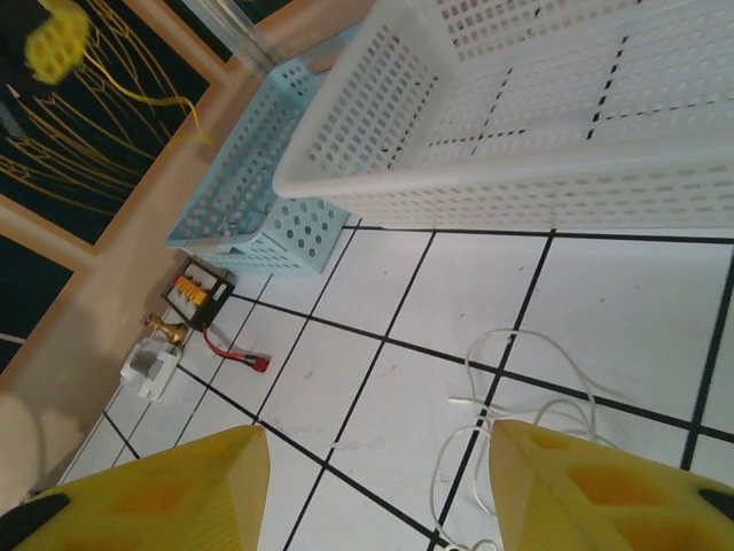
* **jaw alignment to the white basket at pixel column 465, row 114:** 8.9 centimetres to the right; 2.3 centimetres up
* **the white basket at pixel column 465, row 114 forward offset from fingertips along the tool axis:** 38.2 centimetres
